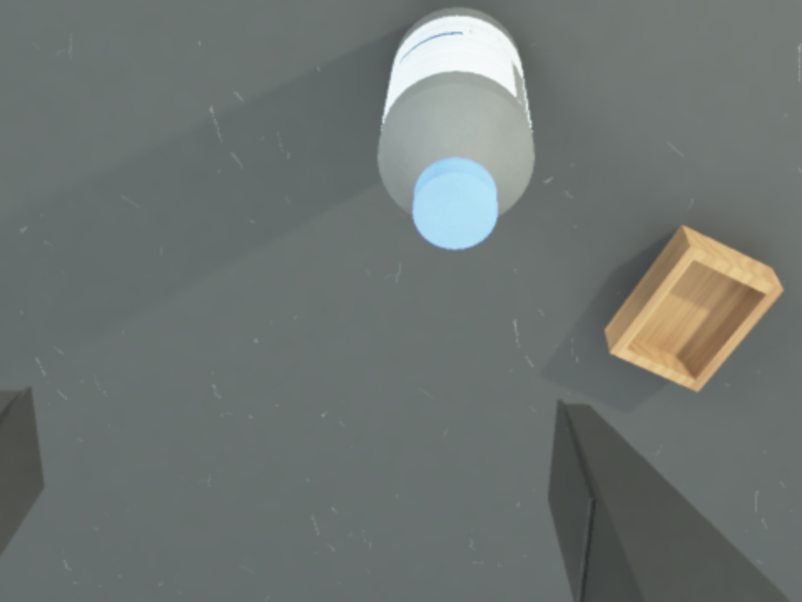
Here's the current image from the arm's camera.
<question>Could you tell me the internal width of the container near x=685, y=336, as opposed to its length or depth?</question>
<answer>5 cm</answer>
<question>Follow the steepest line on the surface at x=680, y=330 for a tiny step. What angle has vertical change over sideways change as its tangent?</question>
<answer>0°</answer>
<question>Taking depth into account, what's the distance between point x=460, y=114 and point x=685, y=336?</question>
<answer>24 cm</answer>
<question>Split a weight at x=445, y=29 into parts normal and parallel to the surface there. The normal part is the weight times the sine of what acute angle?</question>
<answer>0°</answer>
